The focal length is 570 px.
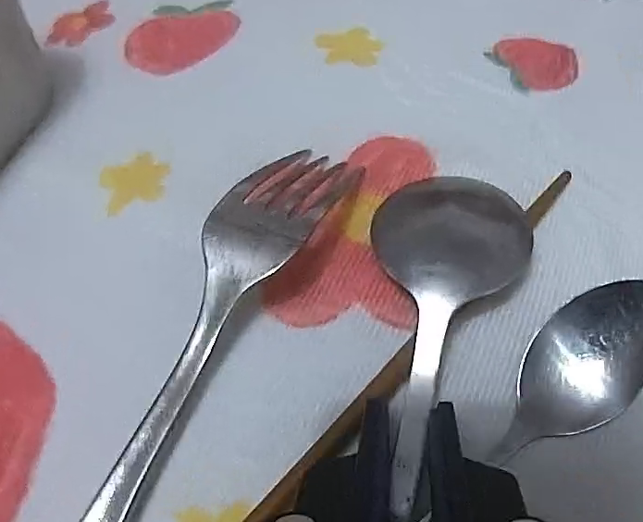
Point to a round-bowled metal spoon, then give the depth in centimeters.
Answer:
(451, 239), 14.4 centimeters

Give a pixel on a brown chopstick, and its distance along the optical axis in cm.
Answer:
(546,199), 16.0 cm

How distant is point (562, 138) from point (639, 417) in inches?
3.78

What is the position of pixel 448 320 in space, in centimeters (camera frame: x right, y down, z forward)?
(3.0, 1.4, 13.4)

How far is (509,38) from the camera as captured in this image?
0.673 feet

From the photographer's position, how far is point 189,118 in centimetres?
19.1

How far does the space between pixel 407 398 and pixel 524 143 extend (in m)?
0.095

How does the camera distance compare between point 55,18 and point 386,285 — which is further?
point 55,18

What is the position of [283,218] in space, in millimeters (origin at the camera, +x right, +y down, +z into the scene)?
(-10, -11, 145)

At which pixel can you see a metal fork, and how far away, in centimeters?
(227, 268), 14.1 centimeters

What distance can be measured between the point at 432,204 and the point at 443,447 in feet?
0.235

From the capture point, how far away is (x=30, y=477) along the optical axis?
127 millimetres

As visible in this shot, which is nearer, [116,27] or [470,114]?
[470,114]

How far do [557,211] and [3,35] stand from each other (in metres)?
0.192

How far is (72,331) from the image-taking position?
14.9cm

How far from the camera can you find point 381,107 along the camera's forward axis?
0.186m

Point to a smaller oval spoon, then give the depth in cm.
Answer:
(587, 347), 11.9 cm

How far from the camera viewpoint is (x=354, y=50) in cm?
20.4

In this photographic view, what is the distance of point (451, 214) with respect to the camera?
149 millimetres

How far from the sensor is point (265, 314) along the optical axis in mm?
147

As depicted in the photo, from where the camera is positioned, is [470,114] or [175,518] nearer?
[175,518]
